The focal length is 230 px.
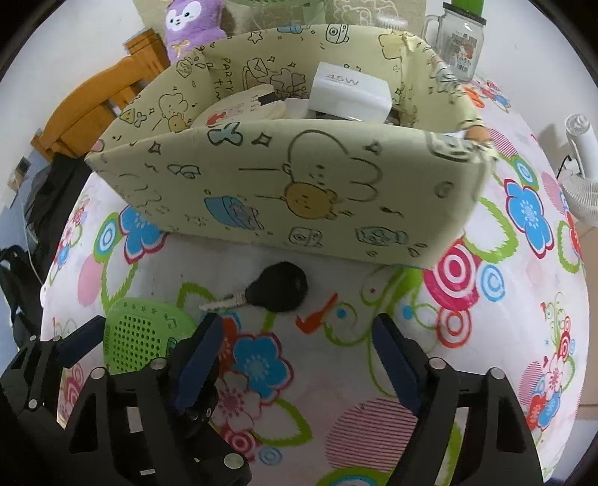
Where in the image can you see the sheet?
(504, 299)

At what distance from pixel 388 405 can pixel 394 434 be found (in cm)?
2.3

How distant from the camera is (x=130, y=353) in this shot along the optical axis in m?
0.11

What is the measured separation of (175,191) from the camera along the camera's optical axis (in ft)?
0.31

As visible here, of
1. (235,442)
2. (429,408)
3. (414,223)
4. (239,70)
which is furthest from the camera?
(239,70)

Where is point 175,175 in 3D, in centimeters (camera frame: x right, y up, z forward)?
(-5.1, 3.4, 8.2)

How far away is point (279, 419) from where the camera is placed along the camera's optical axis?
0.11 metres

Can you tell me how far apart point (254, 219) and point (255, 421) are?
12.1 cm

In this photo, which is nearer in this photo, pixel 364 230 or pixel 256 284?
pixel 364 230

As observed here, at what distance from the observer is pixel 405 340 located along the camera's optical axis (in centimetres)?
8.0

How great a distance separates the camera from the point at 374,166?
2.37 inches

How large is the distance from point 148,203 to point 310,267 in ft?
0.36

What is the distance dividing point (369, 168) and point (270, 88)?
0.14 metres

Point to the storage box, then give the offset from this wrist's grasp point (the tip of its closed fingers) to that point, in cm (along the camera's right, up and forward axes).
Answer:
(299,187), offset (0.0, 6.0, -5.3)

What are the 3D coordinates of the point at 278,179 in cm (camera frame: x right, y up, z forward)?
(-0.6, 2.6, 7.5)

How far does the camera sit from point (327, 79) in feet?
0.40

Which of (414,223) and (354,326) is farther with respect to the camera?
(354,326)

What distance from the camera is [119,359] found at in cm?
11.2

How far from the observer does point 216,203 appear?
10.1cm

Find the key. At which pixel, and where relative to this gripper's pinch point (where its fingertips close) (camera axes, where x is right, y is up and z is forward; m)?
(279,287), offset (-0.012, 0.017, 0.012)
